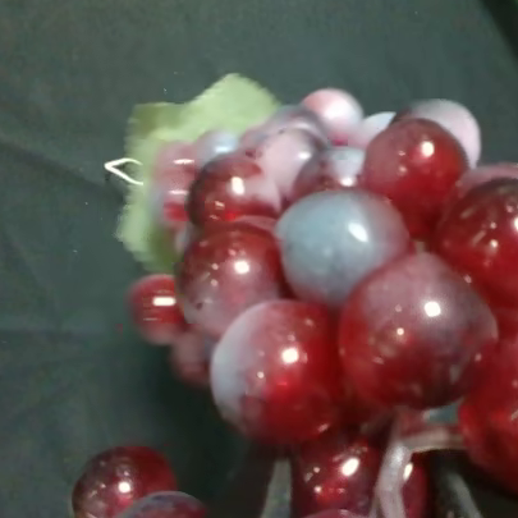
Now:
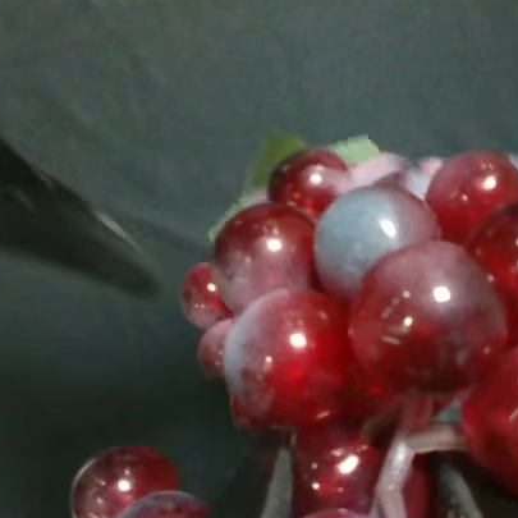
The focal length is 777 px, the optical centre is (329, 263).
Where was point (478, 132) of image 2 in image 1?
[374, 65]
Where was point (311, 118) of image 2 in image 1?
[200, 42]
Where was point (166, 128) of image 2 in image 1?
[41, 46]
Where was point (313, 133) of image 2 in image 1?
[203, 59]
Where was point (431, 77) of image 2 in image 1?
[326, 5]
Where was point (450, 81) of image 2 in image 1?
[346, 10]
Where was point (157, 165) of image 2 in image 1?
[31, 86]
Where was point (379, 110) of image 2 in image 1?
[272, 38]
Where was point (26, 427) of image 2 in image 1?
out of view
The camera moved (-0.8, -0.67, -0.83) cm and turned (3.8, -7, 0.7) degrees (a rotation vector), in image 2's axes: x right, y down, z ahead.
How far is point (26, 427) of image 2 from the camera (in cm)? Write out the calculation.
Match in image 1: out of view, so can't triangulate
Estimated depth ≈ 39.4 cm
